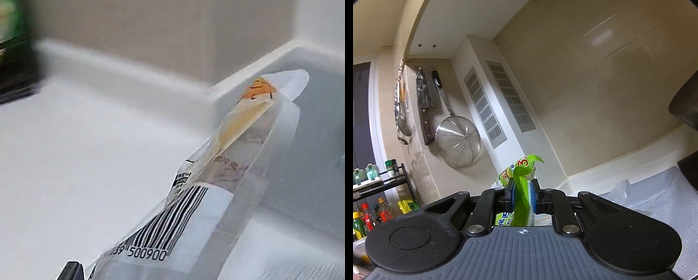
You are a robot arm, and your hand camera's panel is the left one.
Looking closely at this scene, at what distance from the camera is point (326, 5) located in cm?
49.9

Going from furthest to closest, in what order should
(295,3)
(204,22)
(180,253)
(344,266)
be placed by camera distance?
1. (295,3)
2. (204,22)
3. (344,266)
4. (180,253)

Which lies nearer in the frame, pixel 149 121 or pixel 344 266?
pixel 344 266

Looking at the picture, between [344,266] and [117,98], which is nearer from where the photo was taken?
[344,266]

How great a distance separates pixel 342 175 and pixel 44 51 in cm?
43.7

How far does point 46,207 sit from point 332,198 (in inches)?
9.87

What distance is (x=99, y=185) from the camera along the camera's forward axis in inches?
13.93

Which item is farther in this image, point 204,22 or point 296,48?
point 296,48

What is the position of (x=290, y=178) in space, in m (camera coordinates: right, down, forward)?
(0.103, 0.032, 0.331)

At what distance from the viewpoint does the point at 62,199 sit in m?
0.339

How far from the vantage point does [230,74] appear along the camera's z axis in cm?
43.8

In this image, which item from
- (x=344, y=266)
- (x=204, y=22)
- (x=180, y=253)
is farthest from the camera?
(x=204, y=22)

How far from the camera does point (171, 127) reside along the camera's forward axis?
43.1 centimetres

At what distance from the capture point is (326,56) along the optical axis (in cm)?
50.5

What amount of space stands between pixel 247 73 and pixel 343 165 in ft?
0.524

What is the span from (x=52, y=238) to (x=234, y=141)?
0.698ft

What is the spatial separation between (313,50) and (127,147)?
0.302m

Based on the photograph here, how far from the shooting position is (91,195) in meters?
0.343

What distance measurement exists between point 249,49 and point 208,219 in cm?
37.1

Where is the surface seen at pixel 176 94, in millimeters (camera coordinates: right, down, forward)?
(5, -51, 438)

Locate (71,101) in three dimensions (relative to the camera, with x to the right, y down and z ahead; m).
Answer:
(-0.129, -0.052, 0.493)

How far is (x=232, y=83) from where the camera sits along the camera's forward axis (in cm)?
43.2

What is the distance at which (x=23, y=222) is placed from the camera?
1.037 feet
